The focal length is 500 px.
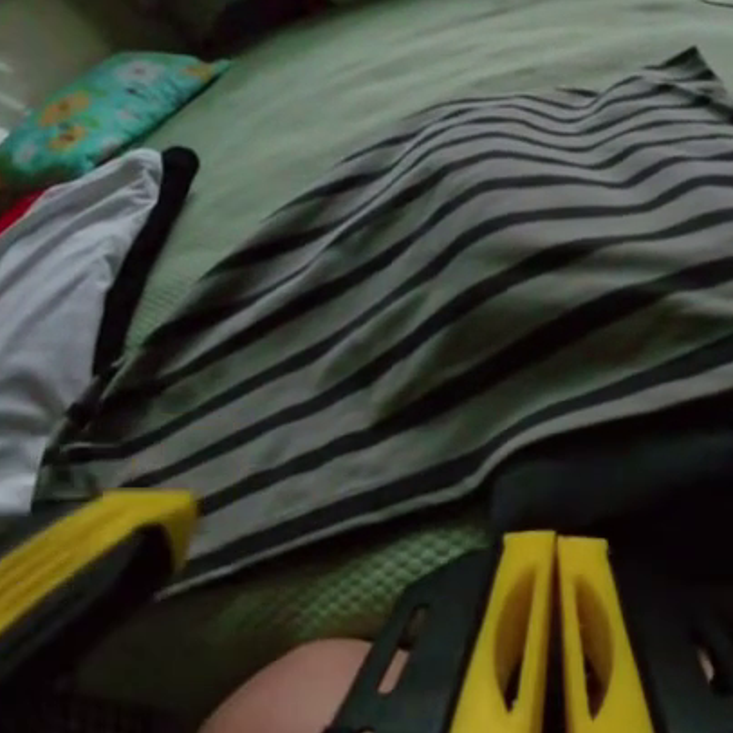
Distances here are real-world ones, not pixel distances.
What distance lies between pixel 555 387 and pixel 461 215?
0.433 ft

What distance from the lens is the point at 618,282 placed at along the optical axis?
0.211 metres

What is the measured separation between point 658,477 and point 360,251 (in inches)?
10.39

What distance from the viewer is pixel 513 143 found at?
34.4 cm

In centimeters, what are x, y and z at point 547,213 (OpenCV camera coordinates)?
(9.0, -8.6, 26.6)

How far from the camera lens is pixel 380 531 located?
0.260 meters

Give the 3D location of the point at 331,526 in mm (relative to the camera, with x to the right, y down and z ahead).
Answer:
(-21, 83, 271)

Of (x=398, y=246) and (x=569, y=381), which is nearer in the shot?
(x=569, y=381)

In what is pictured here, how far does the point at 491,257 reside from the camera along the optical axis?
0.265m

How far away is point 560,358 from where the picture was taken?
22.0 centimetres

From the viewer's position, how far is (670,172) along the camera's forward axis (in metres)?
0.263

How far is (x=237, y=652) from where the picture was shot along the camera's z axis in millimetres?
283

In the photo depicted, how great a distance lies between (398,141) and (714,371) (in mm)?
363

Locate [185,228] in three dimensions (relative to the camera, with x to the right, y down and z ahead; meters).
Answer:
(-0.232, -0.180, 0.656)

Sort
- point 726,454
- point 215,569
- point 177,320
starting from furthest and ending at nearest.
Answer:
point 177,320 → point 215,569 → point 726,454

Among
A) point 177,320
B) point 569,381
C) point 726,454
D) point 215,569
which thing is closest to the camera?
point 726,454

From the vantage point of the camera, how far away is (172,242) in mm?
646

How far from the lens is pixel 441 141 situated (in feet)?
1.239

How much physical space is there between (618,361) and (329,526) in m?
0.171

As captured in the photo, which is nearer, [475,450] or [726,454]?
[726,454]

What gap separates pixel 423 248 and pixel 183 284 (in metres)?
0.327

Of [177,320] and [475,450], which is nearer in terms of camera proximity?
[475,450]

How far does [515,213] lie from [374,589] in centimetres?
21.3
